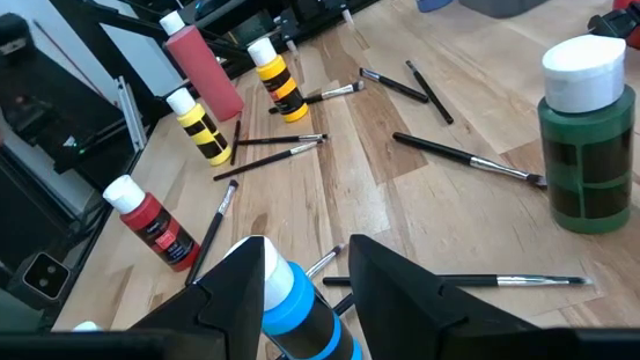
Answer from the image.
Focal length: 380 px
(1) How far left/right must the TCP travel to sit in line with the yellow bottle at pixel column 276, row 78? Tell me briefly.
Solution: It comes to 1.3 cm to the left.
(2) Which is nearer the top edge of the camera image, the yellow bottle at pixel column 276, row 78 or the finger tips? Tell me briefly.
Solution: The yellow bottle at pixel column 276, row 78 is closer to the top edge than the finger tips.
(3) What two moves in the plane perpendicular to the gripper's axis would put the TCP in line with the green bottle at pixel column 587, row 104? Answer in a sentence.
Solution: The gripper should go 12.0 cm to the right and 3.2 cm up.
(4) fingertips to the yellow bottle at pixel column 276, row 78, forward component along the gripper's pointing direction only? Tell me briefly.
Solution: It's 35.2 cm.
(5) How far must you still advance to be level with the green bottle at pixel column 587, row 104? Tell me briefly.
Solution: The green bottle at pixel column 587, row 104: 6.2 cm.
